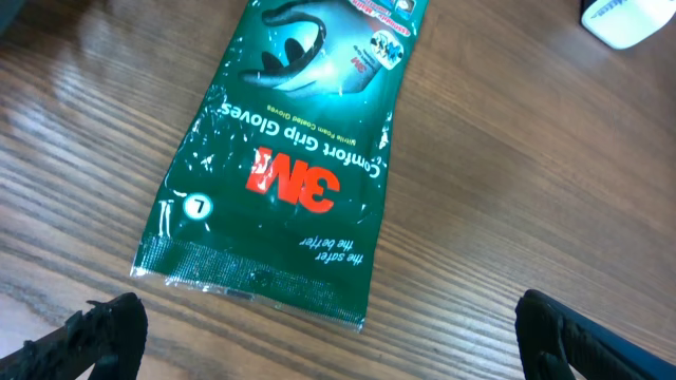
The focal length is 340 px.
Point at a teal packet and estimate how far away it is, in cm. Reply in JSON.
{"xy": [266, 216], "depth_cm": 21.0}
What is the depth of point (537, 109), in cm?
35.8
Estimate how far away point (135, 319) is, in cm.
8.3
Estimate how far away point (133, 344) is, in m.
0.082
